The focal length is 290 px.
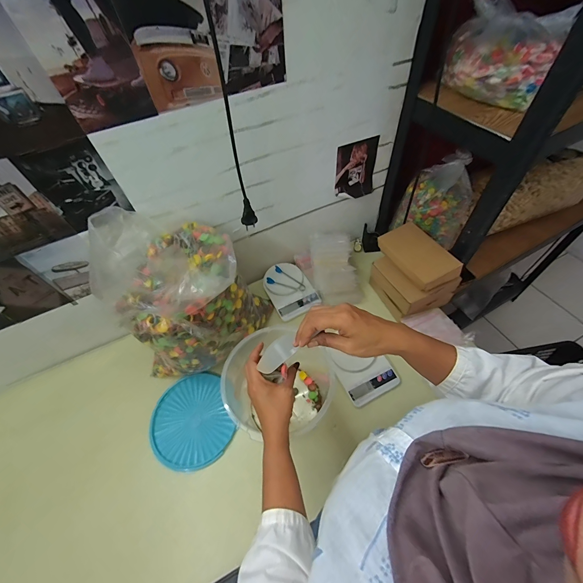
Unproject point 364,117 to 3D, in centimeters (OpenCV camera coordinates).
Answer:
(16.1, -38.6, 63.1)

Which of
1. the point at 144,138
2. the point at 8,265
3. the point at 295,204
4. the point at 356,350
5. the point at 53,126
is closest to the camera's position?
the point at 356,350

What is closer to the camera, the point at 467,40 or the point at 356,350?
the point at 356,350

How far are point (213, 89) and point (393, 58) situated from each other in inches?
14.36

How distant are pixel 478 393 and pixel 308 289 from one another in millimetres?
521

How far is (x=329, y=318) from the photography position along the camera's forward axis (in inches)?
14.23

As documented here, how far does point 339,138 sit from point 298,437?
0.680m

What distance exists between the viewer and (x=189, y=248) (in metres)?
0.574

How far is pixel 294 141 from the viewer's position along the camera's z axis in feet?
2.014

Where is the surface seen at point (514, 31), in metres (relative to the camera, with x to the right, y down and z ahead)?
(0.395, -0.459, 0.504)

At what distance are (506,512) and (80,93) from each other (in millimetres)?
656

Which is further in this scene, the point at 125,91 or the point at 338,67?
the point at 338,67

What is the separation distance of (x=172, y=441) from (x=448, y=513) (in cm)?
62.4

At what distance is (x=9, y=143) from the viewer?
422 mm

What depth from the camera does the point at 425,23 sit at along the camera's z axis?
53.3 centimetres

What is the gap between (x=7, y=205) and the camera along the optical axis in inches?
18.77

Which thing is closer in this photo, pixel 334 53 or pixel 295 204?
pixel 334 53

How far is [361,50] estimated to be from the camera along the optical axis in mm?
521

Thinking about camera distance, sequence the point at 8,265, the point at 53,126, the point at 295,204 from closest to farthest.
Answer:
1. the point at 53,126
2. the point at 8,265
3. the point at 295,204

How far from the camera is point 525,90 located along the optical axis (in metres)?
0.505

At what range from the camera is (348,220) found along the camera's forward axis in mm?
900

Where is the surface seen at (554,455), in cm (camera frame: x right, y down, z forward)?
(18.6, 11.6, 20.2)

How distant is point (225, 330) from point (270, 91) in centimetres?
46.8
